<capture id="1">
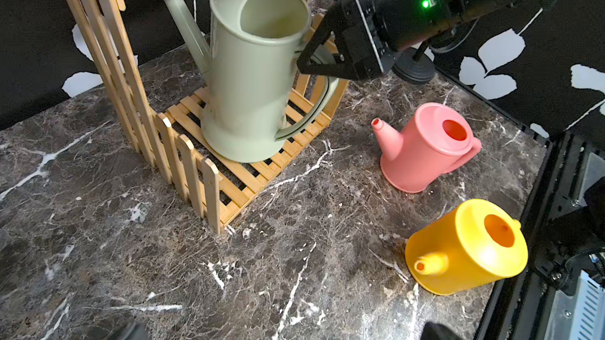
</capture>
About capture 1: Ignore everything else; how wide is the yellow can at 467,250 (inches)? 3.9
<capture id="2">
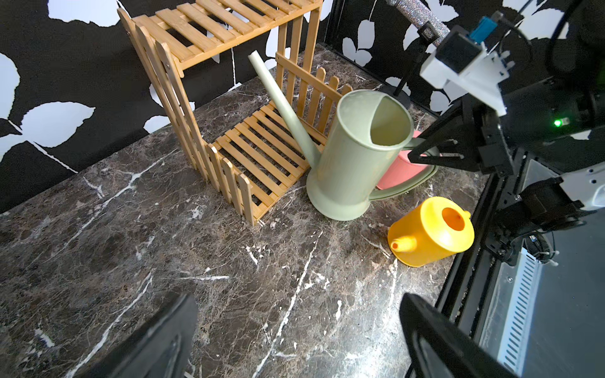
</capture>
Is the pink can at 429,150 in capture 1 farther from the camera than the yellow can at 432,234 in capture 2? Yes
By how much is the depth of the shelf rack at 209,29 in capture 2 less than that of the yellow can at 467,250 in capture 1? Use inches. 2.3
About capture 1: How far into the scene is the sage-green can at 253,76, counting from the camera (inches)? 12.9
